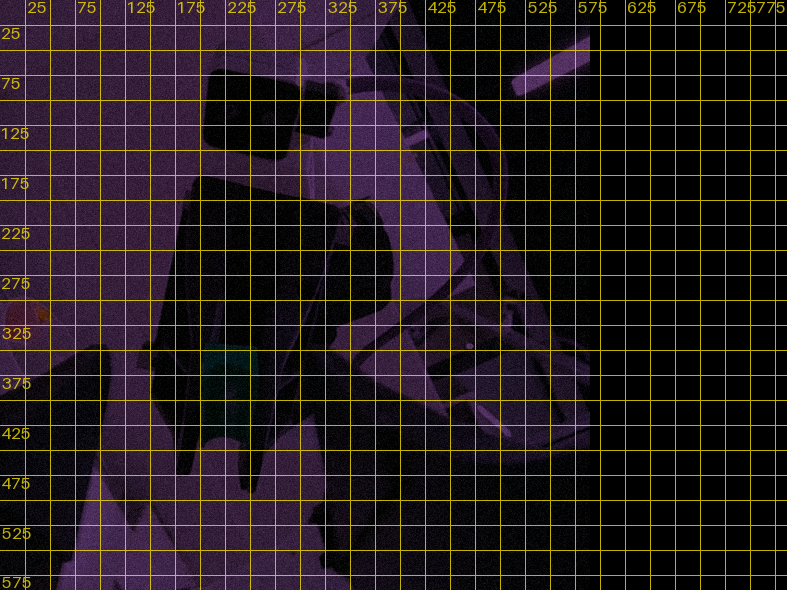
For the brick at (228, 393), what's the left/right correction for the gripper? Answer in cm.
right 0.7 cm
